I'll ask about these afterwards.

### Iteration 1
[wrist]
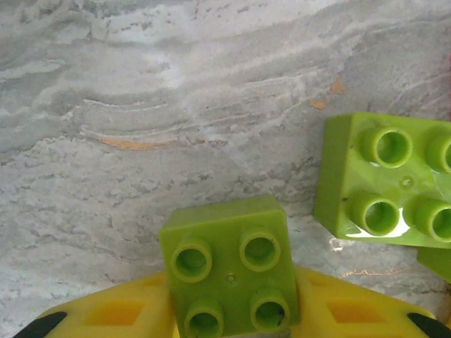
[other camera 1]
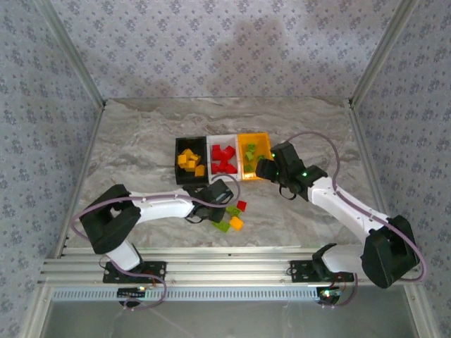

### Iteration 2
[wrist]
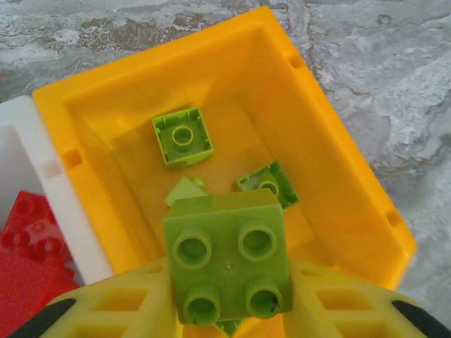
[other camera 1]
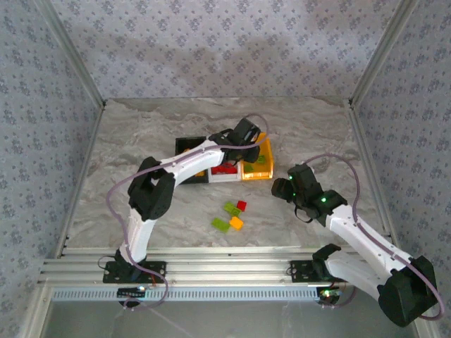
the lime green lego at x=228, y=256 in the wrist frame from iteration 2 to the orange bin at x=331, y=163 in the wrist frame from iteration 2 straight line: 8.9 cm
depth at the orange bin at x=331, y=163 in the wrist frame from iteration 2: 14.0 cm
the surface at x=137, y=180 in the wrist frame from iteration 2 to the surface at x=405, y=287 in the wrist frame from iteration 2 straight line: 20.9 cm
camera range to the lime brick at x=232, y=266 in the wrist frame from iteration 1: 7.2 cm
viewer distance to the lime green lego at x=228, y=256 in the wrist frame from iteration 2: 7.4 cm
